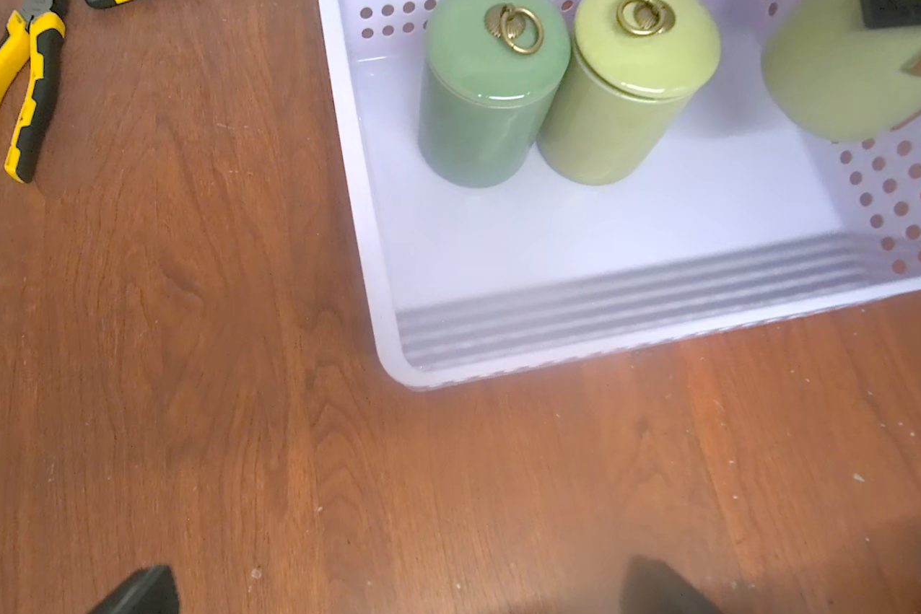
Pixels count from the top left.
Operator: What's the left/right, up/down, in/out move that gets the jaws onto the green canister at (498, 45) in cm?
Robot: right: 5 cm, then up: 9 cm, then forward: 22 cm
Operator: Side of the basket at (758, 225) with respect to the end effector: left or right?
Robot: right
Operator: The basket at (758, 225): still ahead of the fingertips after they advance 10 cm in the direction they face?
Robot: yes
